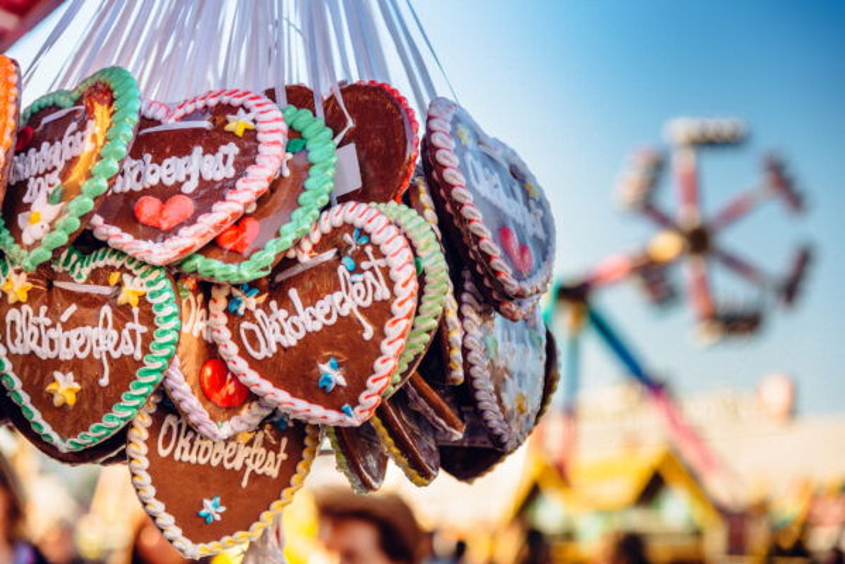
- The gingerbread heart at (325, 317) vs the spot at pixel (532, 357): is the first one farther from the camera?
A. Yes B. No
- B.
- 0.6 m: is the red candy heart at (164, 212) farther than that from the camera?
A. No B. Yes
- B.
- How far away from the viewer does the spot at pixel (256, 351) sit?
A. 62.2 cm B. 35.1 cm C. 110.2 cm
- C.
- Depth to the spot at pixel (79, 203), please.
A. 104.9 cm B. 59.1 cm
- A.
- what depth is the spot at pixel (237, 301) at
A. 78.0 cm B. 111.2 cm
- B.
